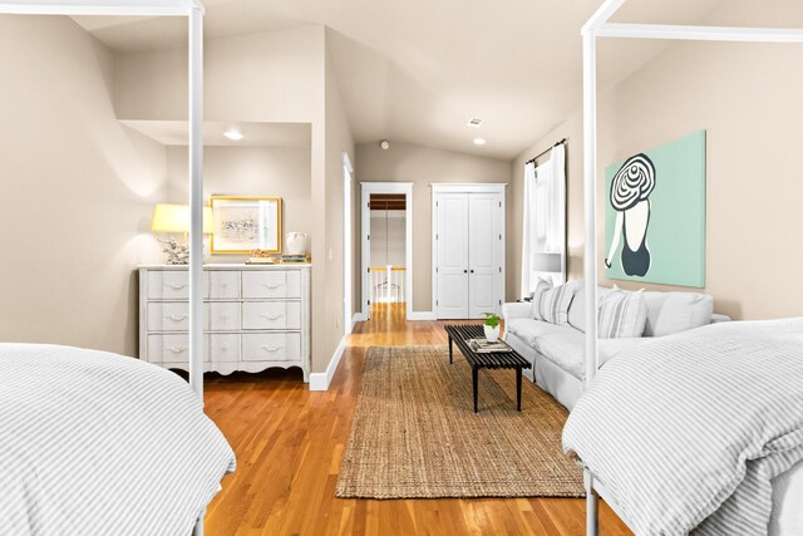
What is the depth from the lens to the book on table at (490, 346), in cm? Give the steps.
Opposite edges: (468, 346), (509, 346)
Real span across the line of sight ~ 31.0 cm
Span in pixels = 509 - 468 = 41 px
Focal length ~ 430 px
Distance = focal length * real span / span in pixels = 430 * 31.0 / 41 = 325.1 cm
